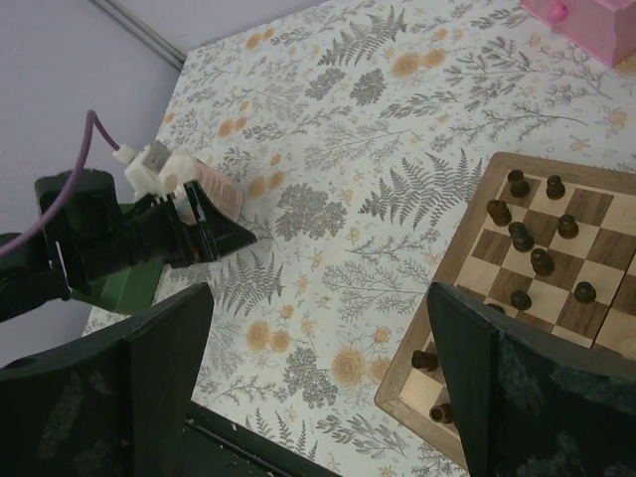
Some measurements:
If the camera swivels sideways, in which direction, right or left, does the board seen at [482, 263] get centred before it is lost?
right
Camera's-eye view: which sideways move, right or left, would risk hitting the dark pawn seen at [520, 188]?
right
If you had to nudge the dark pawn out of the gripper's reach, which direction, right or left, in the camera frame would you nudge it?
right
